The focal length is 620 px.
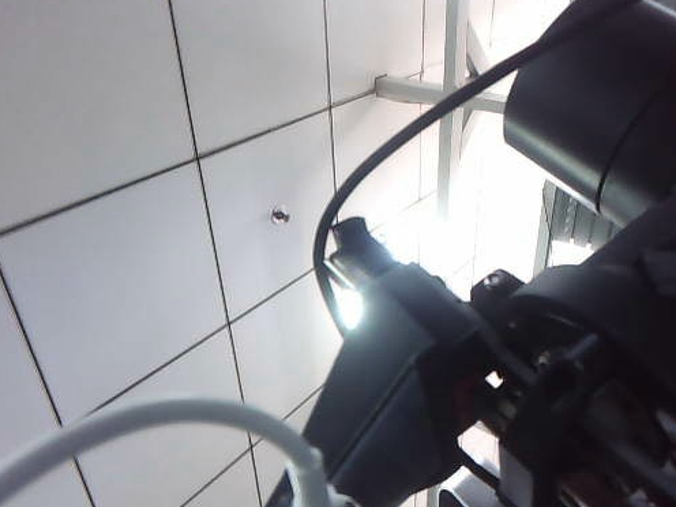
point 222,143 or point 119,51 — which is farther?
point 222,143

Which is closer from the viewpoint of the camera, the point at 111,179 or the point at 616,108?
the point at 616,108

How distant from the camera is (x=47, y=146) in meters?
1.143

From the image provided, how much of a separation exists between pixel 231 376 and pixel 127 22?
936 millimetres

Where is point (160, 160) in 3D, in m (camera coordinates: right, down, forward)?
(-0.368, -0.194, 1.322)

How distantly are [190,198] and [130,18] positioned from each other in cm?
39.3

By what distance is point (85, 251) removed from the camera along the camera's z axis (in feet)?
4.180

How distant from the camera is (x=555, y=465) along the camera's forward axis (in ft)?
0.412

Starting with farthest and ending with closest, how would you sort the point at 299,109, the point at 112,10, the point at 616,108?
the point at 299,109
the point at 112,10
the point at 616,108

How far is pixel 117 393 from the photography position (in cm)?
144.3

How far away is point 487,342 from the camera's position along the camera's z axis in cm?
13.4

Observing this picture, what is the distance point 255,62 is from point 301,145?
26.5cm

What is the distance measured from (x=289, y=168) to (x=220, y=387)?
62.1 centimetres

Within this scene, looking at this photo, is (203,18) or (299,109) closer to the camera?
(203,18)

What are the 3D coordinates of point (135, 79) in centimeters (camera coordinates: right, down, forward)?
(-38.5, -33.2, 122.3)

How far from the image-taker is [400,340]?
135 millimetres

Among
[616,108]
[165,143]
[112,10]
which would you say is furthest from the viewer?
[165,143]

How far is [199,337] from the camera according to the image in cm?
156.8

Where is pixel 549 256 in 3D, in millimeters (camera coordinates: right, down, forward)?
(612, 10, 1755)

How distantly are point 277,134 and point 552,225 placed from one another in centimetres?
79.4

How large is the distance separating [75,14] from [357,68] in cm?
76.2

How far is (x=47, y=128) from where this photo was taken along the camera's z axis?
44.57 inches

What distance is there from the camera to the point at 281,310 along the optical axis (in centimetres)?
176.6
